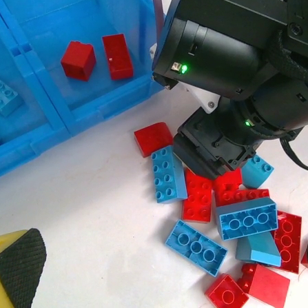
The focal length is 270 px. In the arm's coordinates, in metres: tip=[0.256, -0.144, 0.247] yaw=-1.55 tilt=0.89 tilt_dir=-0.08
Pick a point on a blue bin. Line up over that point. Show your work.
Blue bin: at (25, 149)
Going straight down, the gripper lands at: (152, 259)
Offset right in the picture ~ -0.141 m
Offset up in the picture ~ 0.110 m
Picture right, in the arm's axes = (cos(yaw), sin(yaw)) = (cos(-1.55), sin(-1.55)) = (0.021, -1.000)
Picture up, in the arm's axes = (-sin(yaw), cos(yaw)) = (1.000, 0.021)
Move = offset right * picture right + offset up * picture up = -0.141 * (0.021, -1.000) + 0.110 * (1.000, 0.021) = (0.107, 0.143) m
Target = tip + move = (0.256, -0.144) + (0.107, 0.143) = (0.363, -0.001) m
Distance to move = sqrt(0.107**2 + 0.143**2) = 0.179 m
Lined up already (within 0.02 m)? 0.179 >= 0.02, so no
